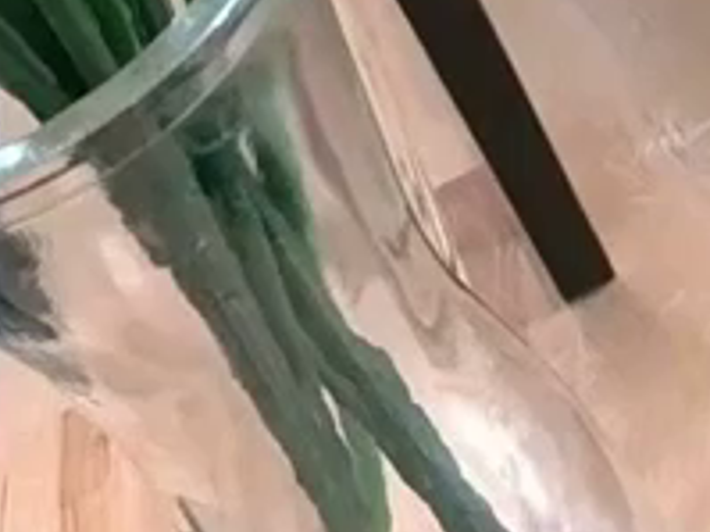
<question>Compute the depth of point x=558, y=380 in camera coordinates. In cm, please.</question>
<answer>22.4 centimeters</answer>
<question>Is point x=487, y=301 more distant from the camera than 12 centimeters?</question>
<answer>Yes</answer>
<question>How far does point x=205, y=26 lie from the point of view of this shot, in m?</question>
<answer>0.089 meters</answer>
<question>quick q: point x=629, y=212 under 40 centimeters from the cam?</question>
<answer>Yes</answer>
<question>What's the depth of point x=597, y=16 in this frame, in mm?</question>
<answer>287 millimeters</answer>
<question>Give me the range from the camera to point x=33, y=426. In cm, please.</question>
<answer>29.1 centimeters</answer>
